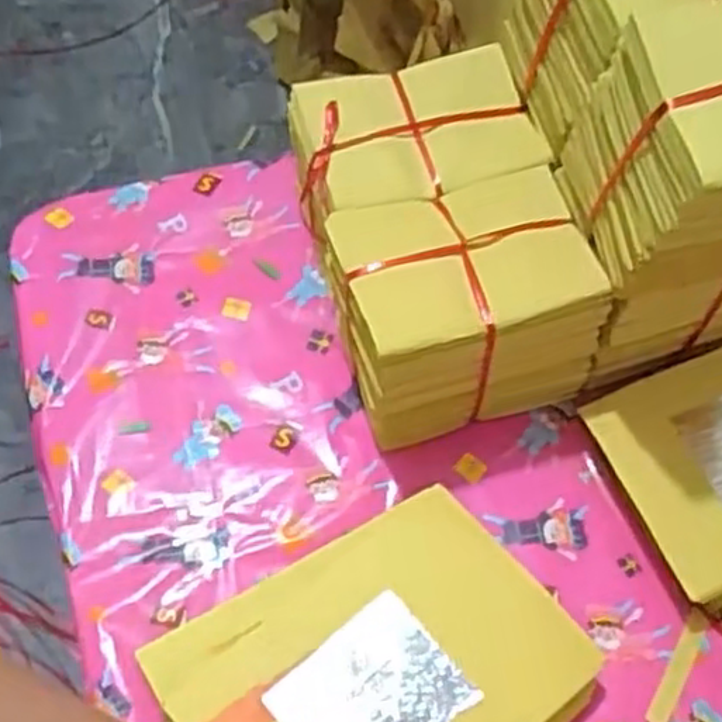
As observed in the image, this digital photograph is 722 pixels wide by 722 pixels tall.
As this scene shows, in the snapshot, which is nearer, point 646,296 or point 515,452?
point 646,296

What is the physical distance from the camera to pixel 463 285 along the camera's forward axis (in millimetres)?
630

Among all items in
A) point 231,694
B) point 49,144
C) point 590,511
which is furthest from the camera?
point 49,144

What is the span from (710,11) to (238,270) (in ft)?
1.297

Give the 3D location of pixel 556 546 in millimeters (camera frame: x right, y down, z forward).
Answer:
(140, 134, 663)

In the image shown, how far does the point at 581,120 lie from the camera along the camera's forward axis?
0.632 meters

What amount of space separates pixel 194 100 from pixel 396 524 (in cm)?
140.3

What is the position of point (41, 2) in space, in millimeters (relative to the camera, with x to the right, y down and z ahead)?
(-667, -744, 2040)

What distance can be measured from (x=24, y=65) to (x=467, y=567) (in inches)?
66.21

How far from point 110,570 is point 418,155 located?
0.362 m

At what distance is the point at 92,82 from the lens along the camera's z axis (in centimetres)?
187.6

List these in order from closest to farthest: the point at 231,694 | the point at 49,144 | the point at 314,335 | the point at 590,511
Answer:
the point at 231,694, the point at 590,511, the point at 314,335, the point at 49,144

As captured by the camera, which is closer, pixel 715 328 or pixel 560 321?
pixel 560 321

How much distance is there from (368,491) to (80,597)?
21.3 centimetres

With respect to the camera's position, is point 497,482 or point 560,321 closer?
point 560,321

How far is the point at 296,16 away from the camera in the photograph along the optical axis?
1.721 meters

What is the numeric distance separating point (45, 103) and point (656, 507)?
1.554 m

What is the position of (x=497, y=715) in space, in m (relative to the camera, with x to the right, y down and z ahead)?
(0.085, 0.221, 0.569)

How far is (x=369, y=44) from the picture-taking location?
1.055 m

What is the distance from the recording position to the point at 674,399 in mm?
682

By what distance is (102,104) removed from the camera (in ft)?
6.031

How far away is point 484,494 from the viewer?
68.3 cm

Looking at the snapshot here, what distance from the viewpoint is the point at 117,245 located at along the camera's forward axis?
78.2cm
